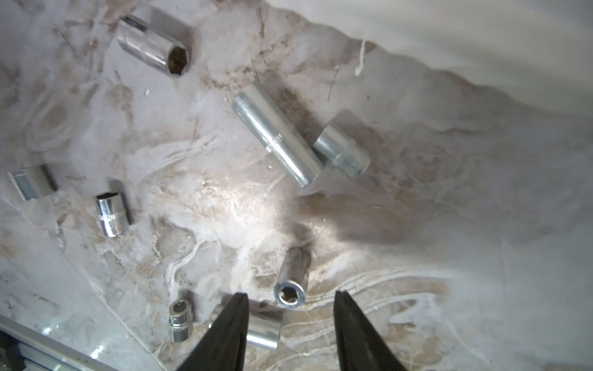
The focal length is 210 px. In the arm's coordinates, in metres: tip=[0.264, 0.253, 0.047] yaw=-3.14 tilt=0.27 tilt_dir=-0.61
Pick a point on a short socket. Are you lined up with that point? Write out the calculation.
Short socket: pixel (180, 309)
Going straight down, the gripper lands at: (297, 288)
Error right in the picture ≈ -0.090 m
Error up in the picture ≈ -0.050 m
Picture right, in the arm's axes = (cos(yaw), sin(yaw)) = (cos(-3.14), sin(-3.14)) = (-1.000, -0.002)
Picture up, in the arm's axes = (-sin(yaw), cos(yaw)) = (0.002, -1.000)
Move = error right × picture right + error up × picture up = -0.090 × (-1.000, -0.002) + (-0.050) × (0.002, -1.000) = (0.090, 0.050) m
New position = tip + move = (0.264, 0.253) + (0.090, 0.050) = (0.354, 0.303) m
Distance to move = √(0.090² + 0.050²) = 0.103 m
Lined up (within 0.02 m)? 0.103 ≥ 0.02, so no
